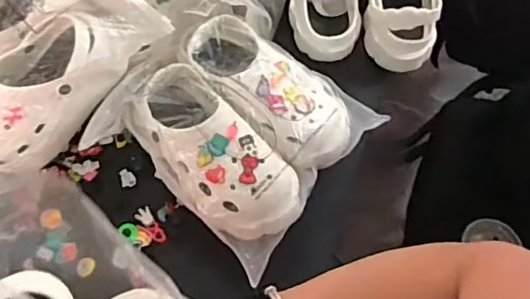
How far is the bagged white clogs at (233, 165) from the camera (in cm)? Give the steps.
Endpoints: (122, 79), (300, 216)
True size ≈ 29.4 cm
Size in the image = sqrt((300 - 122)^2 + (216 - 79)^2) = 225 px
Focal length ≈ 550 px
Distance = focal length * true size / size in the image = 550 * 29.4 / 225 = 71.9 cm
